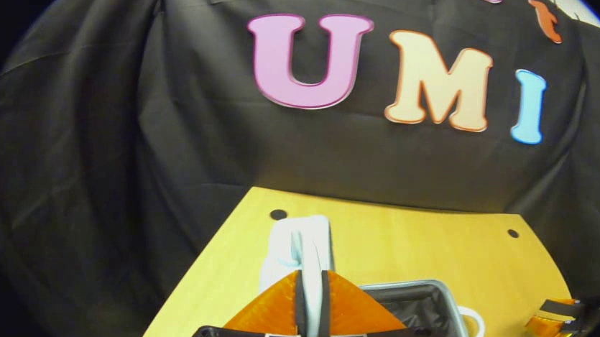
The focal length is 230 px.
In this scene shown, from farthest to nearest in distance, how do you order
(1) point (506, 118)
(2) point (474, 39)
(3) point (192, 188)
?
(3) point (192, 188) → (1) point (506, 118) → (2) point (474, 39)

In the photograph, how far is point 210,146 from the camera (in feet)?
2.541

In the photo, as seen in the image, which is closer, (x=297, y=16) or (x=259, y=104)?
(x=297, y=16)

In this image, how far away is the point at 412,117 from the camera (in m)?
0.590

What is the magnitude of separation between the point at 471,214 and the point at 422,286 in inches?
19.86

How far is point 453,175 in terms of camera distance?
65.8 cm

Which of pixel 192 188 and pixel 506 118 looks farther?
pixel 192 188

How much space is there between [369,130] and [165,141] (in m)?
0.727

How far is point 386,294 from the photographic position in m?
0.354

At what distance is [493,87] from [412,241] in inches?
23.52

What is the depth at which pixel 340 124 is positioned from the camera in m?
0.647

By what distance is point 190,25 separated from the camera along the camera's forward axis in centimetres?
54.4

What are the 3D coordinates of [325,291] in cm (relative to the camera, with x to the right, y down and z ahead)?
(1.3, 7.3, 10.5)

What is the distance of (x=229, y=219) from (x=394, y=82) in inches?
25.54

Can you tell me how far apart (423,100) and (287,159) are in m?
0.469

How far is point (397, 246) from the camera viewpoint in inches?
21.67

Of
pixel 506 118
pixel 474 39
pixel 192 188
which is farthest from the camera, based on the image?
pixel 192 188

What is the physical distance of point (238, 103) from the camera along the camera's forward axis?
0.670m

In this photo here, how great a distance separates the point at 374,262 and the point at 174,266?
2.919 feet

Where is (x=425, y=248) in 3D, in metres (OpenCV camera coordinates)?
(0.346, 0.251, 0.534)

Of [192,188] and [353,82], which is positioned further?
[192,188]

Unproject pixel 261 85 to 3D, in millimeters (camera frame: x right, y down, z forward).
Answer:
(-114, -274, 628)

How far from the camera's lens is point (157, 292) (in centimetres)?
74.0
